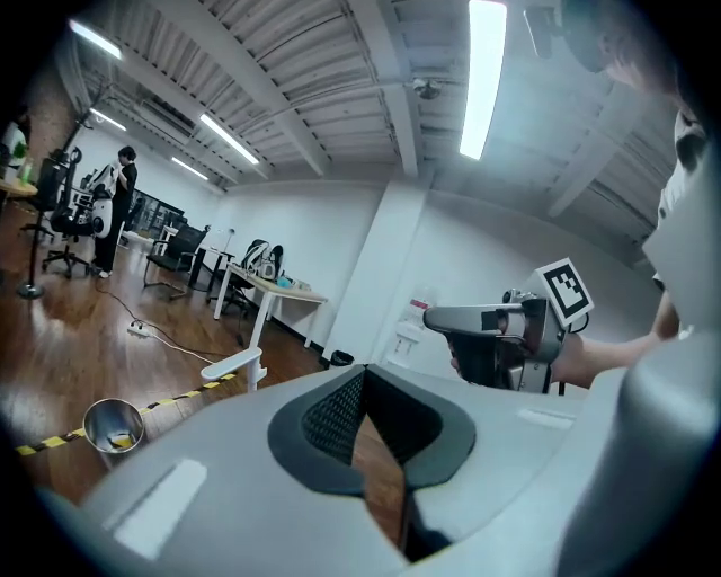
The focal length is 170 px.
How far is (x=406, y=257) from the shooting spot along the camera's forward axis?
191.5cm

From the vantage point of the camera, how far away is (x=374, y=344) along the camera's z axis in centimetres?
188.7

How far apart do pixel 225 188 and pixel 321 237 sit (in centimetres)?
483.8

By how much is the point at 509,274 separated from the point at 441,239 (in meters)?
0.920

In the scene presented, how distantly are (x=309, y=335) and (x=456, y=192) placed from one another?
2.837 metres

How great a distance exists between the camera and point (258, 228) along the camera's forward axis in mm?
3208

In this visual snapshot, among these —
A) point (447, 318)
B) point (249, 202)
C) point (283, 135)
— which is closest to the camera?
point (447, 318)

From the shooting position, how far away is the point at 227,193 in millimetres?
4253

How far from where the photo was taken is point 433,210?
2021mm

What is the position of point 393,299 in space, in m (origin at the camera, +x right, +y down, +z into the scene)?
(0.378, 0.199, 1.987)

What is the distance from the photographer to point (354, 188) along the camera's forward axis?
2.544 meters

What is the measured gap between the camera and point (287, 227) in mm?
2901

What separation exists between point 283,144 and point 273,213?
4.496ft

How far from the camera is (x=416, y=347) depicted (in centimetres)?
165.8

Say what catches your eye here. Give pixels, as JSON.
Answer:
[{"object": "trash can", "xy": [113, 427]}, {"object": "dustpan handle", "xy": [233, 367]}]

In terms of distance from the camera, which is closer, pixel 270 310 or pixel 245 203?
pixel 270 310

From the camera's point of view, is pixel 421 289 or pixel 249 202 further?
pixel 249 202

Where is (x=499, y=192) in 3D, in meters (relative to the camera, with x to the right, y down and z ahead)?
(1.848, -1.214, 1.752)
